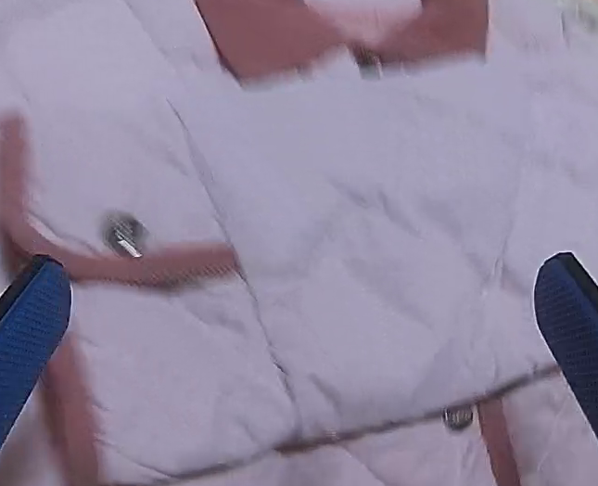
Q: Distance from the spot at column 389, row 318 to the quilted pink jacket seen at column 347, row 184, in m? Number only.
A: 0.058
Q: Determine the distance from the spot at column 375, row 279 to the spot at column 3, row 359. Report lengths in m. Number only.
A: 0.153
Q: What's the camera depth reading for the spot at column 389, row 318, in m? Number only.
A: 0.214
Q: Find the distance between the spot at column 342, row 160 and the spot at column 548, row 436. Report lengths in m. Number only.
A: 0.171
